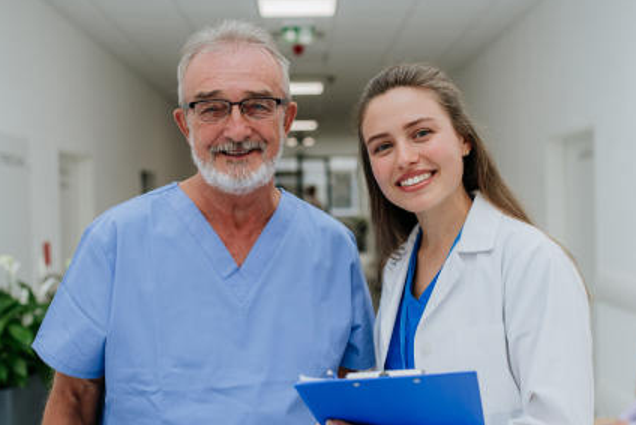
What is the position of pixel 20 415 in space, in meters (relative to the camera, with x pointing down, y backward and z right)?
(0.88, -2.85, -1.30)

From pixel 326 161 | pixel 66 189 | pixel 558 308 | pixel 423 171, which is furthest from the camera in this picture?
pixel 326 161

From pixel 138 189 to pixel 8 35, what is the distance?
3.29m

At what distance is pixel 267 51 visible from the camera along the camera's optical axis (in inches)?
51.9

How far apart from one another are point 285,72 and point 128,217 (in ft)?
1.43

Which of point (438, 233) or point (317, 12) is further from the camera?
point (317, 12)

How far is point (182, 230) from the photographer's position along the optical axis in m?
1.29

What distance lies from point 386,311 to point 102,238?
57 cm

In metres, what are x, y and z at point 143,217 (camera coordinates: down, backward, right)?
(0.01, -1.29, -0.34)

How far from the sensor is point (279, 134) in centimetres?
133

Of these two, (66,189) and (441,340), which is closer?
(441,340)

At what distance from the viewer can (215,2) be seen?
4842mm

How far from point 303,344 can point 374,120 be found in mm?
455

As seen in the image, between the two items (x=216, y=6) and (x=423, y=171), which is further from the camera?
(x=216, y=6)

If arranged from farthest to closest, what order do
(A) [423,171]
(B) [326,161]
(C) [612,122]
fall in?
(B) [326,161]
(C) [612,122]
(A) [423,171]

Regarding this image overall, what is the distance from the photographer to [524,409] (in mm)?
993

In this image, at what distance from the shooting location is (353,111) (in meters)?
1.43

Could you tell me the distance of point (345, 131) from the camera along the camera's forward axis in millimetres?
13686

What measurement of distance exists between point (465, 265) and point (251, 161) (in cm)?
46

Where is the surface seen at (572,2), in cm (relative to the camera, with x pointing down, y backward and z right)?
(-143, -435, 173)

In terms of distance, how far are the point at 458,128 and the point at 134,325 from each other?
73cm

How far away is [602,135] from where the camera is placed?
157 inches

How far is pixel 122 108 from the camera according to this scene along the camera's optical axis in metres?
6.78
